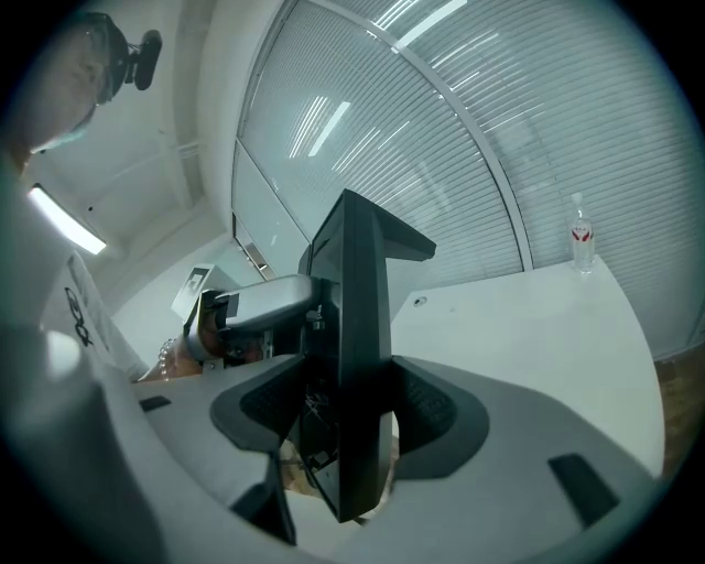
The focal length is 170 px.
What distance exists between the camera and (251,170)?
108.0 centimetres

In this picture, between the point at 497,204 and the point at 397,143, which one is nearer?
the point at 497,204

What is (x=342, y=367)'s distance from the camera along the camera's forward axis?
87 mm

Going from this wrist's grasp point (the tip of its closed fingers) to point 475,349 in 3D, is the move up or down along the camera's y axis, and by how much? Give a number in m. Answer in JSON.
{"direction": "down", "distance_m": 0.143}

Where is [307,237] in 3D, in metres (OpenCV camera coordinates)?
(-0.324, -0.298, 1.158)

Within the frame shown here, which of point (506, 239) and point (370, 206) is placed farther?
point (506, 239)

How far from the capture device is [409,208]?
24.97 inches

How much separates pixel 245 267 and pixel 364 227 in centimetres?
315.1

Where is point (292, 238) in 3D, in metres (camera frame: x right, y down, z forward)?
(-0.491, -0.327, 1.293)

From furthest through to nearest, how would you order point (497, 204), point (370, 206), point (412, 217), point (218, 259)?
point (218, 259)
point (412, 217)
point (497, 204)
point (370, 206)

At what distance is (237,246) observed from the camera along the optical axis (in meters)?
2.609

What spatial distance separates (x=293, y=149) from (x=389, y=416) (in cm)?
110.9

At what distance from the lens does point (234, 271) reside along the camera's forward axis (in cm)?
251.7

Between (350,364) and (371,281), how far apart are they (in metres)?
0.051

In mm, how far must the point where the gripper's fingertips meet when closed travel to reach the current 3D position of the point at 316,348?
19

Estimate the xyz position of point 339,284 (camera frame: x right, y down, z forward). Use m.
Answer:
(-0.008, 0.004, 0.101)

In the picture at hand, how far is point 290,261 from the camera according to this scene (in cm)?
156.6

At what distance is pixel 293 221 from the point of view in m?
1.151

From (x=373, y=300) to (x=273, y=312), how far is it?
63 mm

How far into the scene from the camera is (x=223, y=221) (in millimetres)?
2412

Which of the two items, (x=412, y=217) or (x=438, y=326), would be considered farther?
(x=412, y=217)

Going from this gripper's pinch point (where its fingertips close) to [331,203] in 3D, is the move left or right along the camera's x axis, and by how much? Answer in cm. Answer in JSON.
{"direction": "left", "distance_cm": 11.1}

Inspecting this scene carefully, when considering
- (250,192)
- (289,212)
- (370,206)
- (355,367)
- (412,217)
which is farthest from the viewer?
(250,192)

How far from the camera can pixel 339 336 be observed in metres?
0.092

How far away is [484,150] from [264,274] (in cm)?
308.3

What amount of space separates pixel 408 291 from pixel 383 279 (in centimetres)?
83.9

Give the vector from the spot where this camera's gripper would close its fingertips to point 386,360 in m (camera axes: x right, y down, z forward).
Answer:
(0.028, -0.002, -0.010)
